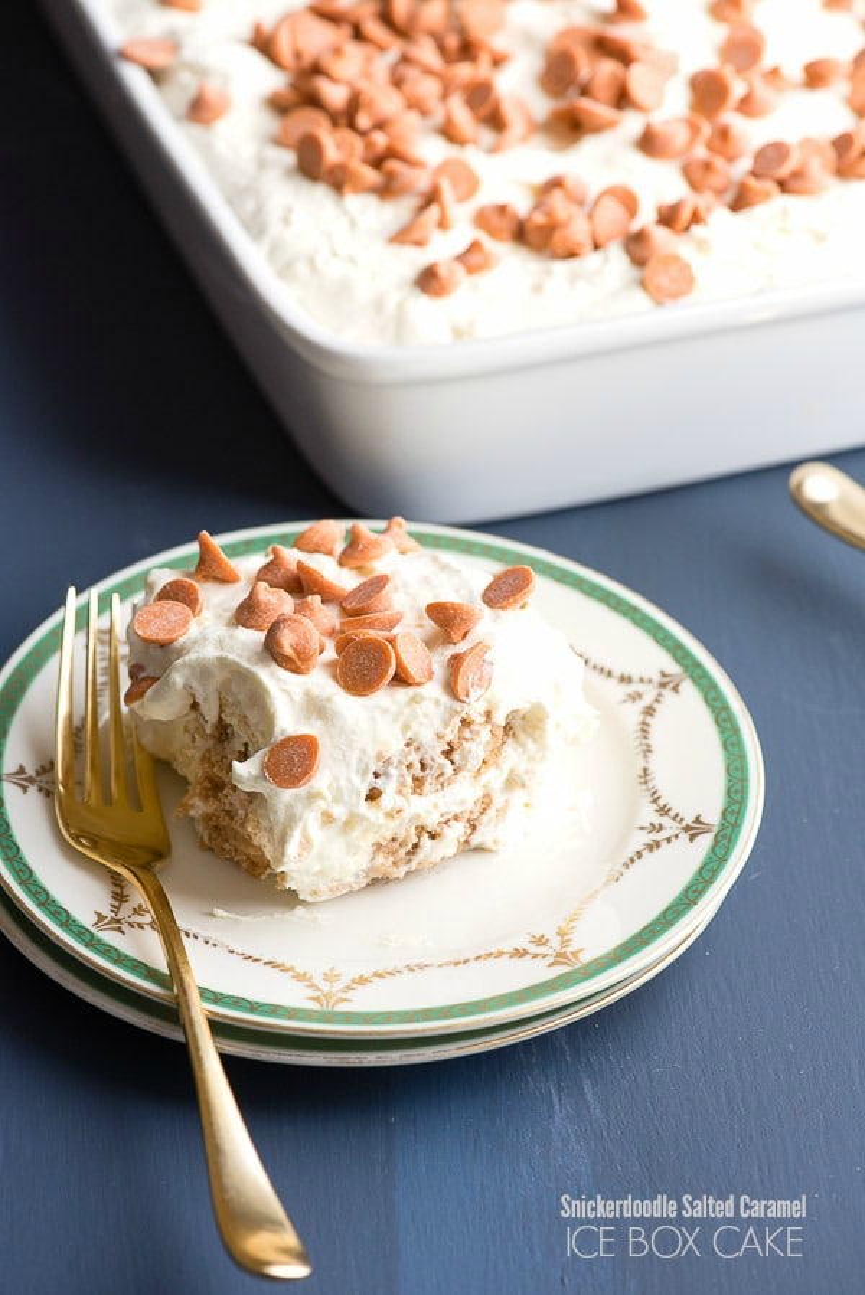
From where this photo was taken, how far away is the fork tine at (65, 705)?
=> Around 53.0 cm.
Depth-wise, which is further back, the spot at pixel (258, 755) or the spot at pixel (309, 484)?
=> The spot at pixel (309, 484).
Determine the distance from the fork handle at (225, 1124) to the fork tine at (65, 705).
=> Around 12.2 cm.
